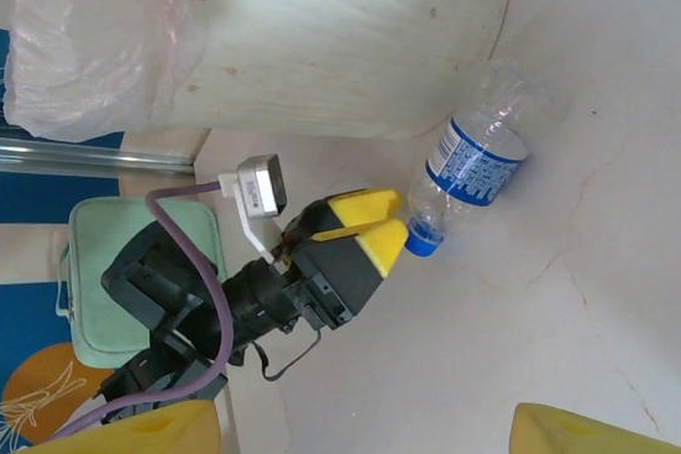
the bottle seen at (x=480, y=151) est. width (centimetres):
5.3
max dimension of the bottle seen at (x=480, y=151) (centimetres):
15.2
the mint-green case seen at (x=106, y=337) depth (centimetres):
67.9
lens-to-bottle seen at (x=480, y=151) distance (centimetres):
31.4
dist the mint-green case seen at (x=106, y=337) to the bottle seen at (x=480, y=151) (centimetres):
59.5
